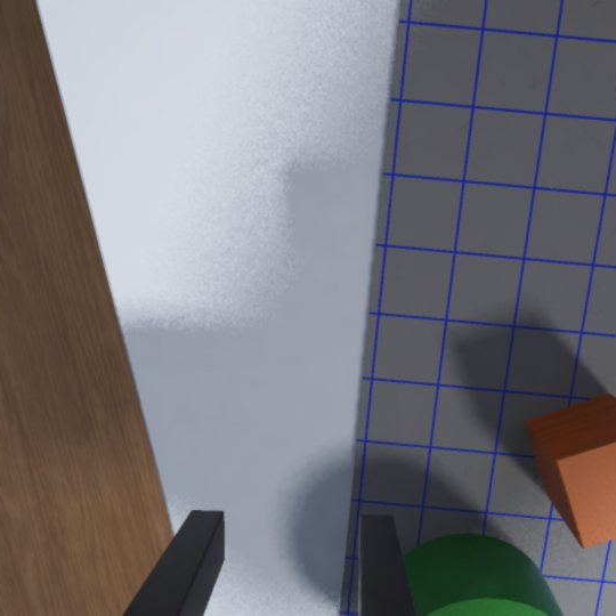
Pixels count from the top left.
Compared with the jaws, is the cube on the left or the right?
right

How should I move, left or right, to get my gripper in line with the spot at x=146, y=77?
left

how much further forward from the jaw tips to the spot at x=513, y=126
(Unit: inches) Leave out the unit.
6.4

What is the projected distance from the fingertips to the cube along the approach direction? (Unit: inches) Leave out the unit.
4.7

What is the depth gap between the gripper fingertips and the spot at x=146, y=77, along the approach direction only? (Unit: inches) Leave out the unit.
6.5

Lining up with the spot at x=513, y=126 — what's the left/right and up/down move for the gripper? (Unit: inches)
3.3 right and 4.0 up

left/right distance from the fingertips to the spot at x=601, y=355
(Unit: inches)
5.2 right

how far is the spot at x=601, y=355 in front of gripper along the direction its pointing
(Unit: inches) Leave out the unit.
6.4

